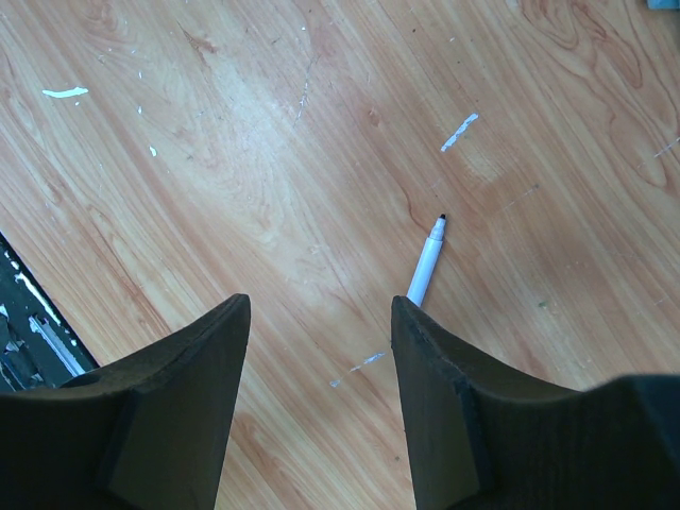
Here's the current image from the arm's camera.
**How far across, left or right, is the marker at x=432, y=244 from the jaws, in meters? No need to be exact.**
right: 0.06 m

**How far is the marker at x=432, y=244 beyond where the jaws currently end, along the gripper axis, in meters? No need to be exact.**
0.07 m

